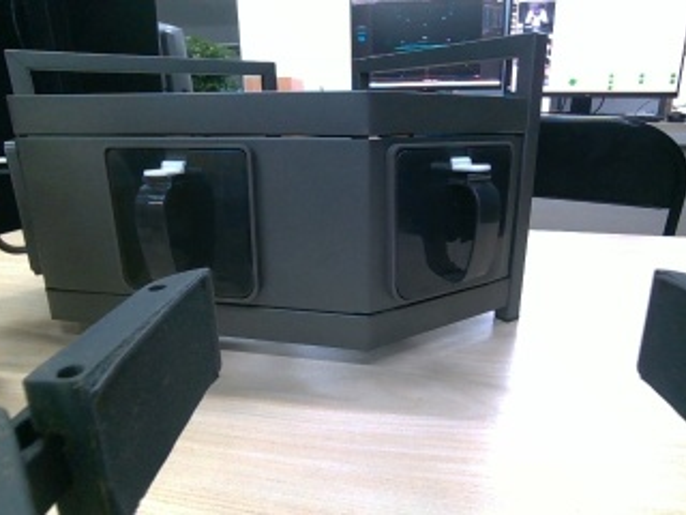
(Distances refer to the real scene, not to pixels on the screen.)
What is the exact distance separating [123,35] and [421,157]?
5.169 feet

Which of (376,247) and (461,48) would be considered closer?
(376,247)

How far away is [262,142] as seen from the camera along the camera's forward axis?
185 millimetres

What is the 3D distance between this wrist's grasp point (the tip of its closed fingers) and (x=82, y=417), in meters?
0.073

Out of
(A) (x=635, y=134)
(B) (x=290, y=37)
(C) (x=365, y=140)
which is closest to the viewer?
(C) (x=365, y=140)

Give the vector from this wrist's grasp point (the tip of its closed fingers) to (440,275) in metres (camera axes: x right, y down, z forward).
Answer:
(0.023, 0.001, 0.088)

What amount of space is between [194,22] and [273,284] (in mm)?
5082

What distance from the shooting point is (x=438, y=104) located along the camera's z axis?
0.184 m

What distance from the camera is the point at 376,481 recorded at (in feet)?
0.462

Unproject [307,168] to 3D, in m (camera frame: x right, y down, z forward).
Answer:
(-0.013, -0.034, 0.182)

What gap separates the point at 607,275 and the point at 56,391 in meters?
0.338

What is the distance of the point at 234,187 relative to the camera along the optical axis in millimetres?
191

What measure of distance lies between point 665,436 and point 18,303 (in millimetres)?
347

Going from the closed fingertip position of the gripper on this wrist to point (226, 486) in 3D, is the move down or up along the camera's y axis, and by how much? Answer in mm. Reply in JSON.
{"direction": "down", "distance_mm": 62}

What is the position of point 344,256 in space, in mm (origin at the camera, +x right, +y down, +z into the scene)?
(1, 0, 186)

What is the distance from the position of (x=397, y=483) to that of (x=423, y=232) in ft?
0.314

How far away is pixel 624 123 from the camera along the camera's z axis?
781mm

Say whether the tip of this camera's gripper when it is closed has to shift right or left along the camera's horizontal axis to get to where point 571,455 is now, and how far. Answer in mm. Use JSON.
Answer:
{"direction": "right", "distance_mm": 56}

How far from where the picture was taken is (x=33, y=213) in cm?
23.1

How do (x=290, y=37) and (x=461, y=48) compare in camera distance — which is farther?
(x=290, y=37)

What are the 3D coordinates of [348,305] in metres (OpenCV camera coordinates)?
(0.003, 0.020, 0.191)

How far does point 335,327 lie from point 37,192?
152 millimetres

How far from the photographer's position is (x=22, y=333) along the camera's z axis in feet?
0.841

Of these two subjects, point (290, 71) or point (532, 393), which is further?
point (290, 71)

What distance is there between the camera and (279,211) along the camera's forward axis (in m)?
0.190

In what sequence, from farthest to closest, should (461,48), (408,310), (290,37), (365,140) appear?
(290,37) > (461,48) > (408,310) > (365,140)

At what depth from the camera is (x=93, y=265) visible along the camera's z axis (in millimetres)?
228
